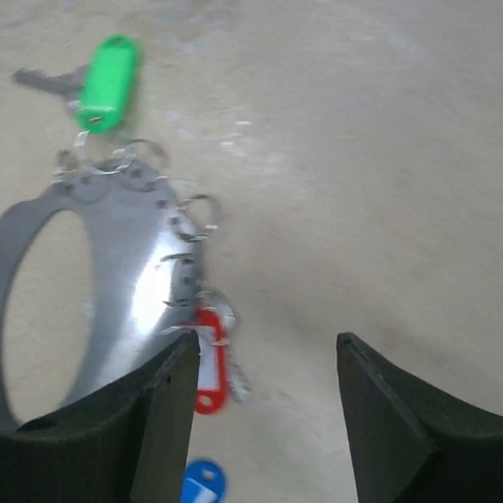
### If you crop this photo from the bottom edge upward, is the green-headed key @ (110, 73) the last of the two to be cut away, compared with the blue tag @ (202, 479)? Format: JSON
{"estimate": "yes"}

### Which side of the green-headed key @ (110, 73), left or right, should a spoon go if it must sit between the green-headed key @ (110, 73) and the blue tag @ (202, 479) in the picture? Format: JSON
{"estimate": "right"}

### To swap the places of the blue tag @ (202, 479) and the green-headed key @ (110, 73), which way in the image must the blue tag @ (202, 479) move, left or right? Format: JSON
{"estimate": "left"}

